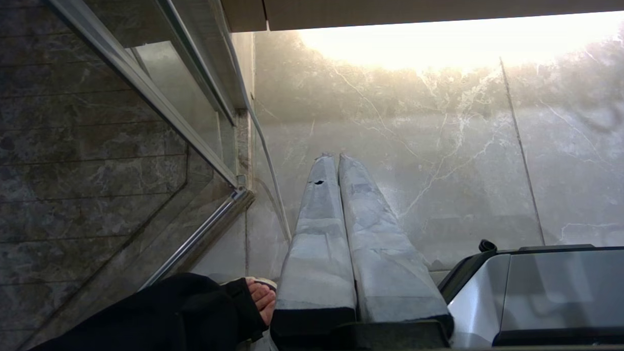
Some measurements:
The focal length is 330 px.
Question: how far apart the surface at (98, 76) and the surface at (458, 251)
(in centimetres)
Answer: 89.8 cm.

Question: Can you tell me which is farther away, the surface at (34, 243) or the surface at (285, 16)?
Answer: The surface at (34, 243).

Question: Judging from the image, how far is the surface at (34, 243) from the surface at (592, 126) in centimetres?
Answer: 124.0 cm.

